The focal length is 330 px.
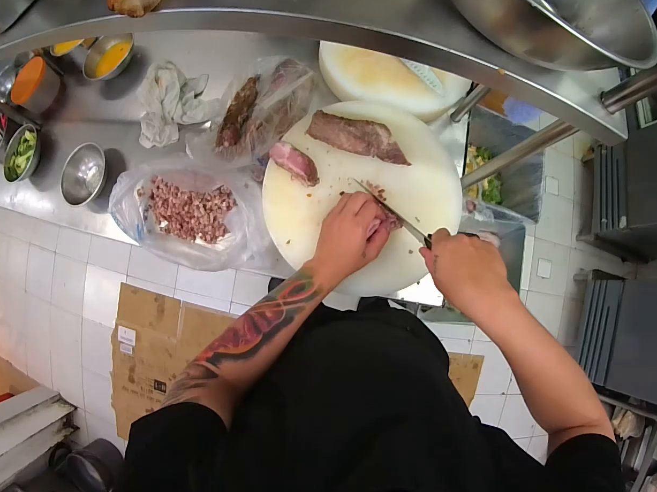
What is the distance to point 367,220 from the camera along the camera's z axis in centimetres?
50.7

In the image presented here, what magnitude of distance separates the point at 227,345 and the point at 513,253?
2.880ft

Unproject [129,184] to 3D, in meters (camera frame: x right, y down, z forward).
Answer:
(-0.398, -0.120, 0.564)

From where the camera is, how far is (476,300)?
0.351m

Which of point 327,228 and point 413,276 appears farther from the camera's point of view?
point 413,276

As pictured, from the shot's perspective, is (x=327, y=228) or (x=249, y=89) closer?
(x=327, y=228)

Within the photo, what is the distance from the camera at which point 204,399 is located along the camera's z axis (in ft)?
1.104

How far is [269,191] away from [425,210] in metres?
0.283

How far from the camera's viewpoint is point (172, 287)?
1427 mm

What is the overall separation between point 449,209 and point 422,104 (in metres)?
0.230

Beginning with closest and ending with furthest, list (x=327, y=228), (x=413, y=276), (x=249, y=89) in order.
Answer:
(x=327, y=228) → (x=413, y=276) → (x=249, y=89)

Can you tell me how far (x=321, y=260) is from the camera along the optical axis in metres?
0.505

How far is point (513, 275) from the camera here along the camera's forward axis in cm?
90.8

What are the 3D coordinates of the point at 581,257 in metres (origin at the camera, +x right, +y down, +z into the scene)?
(1.495, 0.067, 1.544)

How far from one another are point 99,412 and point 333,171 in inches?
66.70

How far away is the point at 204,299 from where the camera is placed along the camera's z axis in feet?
4.751

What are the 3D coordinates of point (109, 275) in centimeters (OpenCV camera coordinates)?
(-108.6, 14.0, 136.3)

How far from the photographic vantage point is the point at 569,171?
1.548m

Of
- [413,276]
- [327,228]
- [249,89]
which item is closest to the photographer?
[327,228]

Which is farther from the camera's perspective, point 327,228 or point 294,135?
point 294,135

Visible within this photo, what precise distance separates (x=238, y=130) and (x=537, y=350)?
67.2cm

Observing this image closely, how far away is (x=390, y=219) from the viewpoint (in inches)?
21.84

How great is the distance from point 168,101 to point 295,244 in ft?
1.553
